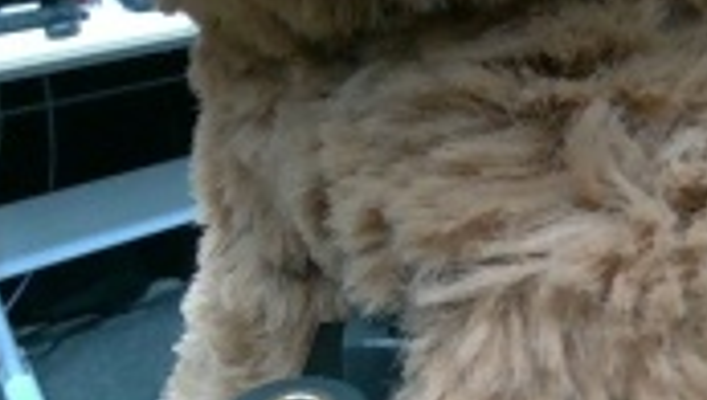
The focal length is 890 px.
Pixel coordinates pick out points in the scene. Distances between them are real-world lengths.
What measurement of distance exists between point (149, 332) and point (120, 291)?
15.8 cm

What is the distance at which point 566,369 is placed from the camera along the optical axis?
7.3 centimetres

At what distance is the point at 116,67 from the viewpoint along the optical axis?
214.2 centimetres

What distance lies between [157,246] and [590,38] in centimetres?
232.8

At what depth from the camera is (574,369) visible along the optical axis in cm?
7.2

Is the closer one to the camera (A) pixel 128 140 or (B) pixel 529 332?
(B) pixel 529 332

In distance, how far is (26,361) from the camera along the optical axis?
2.073 meters

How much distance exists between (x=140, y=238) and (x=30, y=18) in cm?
57.6

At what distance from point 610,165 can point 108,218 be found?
2099 millimetres

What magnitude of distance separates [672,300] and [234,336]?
0.051 m

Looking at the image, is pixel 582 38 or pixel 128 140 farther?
pixel 128 140

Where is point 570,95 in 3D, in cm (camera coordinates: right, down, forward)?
(2.1, -1.0, 8.4)

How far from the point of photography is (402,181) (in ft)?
0.283

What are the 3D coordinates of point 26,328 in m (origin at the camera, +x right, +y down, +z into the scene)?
(-0.740, 0.304, 2.169)

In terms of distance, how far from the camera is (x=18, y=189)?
205.8 cm

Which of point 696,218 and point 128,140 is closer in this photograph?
point 696,218

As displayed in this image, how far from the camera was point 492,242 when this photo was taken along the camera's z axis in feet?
0.263

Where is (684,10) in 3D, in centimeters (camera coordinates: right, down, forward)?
(3.3, -1.9, 8.6)

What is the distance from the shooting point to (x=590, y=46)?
0.085m

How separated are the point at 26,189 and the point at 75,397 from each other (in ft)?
1.527

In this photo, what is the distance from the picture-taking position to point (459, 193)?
83 mm
